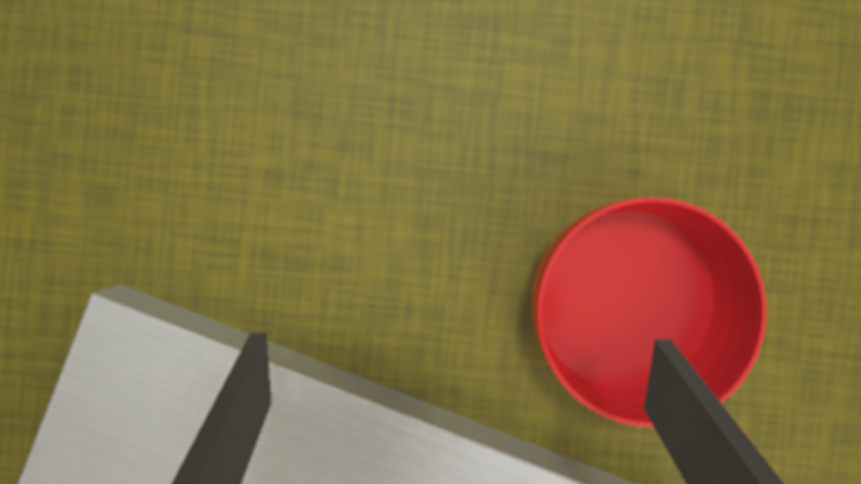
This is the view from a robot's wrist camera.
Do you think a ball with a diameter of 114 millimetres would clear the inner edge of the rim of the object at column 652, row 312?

no

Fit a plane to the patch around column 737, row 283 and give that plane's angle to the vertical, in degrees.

~8 deg

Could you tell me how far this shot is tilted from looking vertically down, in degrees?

~5 deg

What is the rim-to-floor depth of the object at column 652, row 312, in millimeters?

~18 millimetres

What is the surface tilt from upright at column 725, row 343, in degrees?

~11 deg

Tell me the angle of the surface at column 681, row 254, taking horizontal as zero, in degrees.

~0 deg

